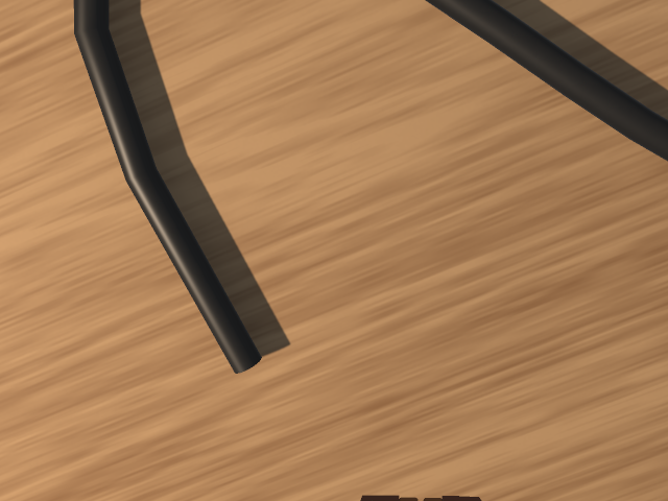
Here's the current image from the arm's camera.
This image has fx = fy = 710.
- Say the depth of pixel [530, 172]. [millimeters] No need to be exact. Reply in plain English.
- Somewhere near 148 millimetres.
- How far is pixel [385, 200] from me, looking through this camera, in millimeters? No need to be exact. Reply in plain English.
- The camera is 150 millimetres from pixel [385, 200].
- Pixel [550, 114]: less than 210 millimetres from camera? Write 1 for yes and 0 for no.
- 1
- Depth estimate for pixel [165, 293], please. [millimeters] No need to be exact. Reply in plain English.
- Roughly 156 millimetres.
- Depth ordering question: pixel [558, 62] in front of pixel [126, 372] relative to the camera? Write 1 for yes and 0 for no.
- 1
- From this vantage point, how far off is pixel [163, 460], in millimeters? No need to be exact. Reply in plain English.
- About 165 millimetres from the camera.
